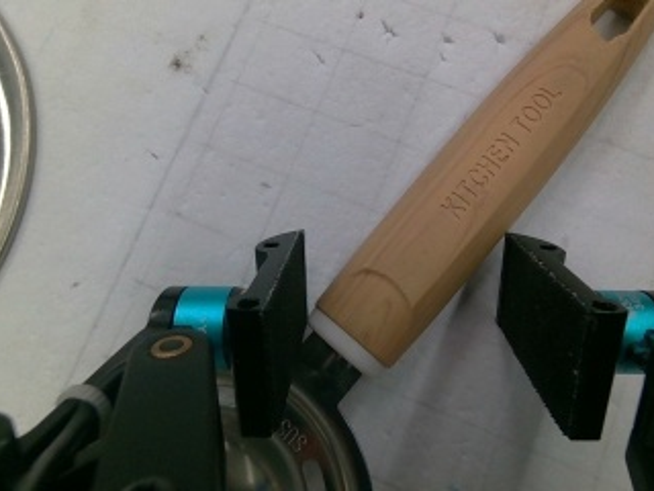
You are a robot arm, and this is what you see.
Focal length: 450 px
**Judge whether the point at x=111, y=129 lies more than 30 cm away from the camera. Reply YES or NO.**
NO.

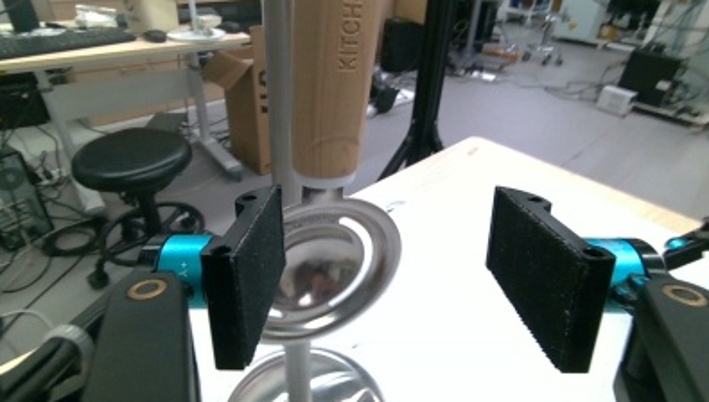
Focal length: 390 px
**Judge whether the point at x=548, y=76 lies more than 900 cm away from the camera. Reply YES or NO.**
NO.

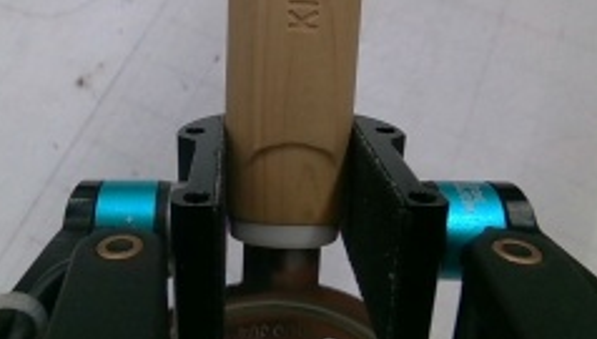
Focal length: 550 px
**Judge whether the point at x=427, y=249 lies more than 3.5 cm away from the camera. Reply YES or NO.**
YES.

